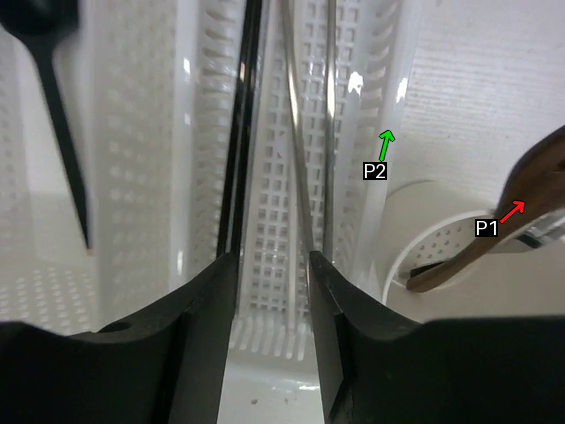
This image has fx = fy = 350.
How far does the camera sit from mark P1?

about 109 millimetres

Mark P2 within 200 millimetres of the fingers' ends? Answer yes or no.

yes

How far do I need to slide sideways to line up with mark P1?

80 millimetres right

